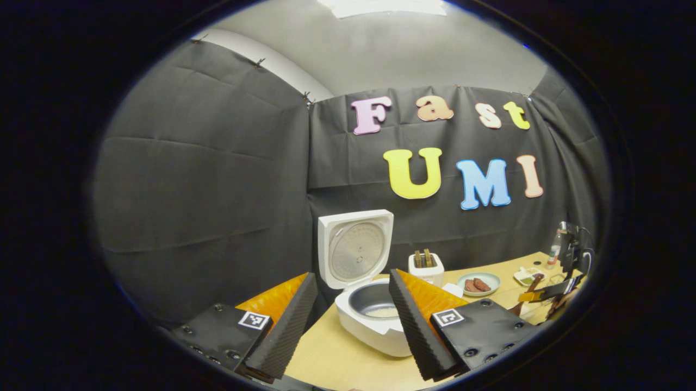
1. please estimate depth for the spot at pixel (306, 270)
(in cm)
102.2 cm.
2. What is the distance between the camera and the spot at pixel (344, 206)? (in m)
1.083 m.
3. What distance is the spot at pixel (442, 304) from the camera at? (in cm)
7.7 cm.
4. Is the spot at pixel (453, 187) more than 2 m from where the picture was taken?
No.
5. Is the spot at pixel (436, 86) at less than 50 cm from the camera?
No.
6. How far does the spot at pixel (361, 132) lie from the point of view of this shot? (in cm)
111.2 cm.
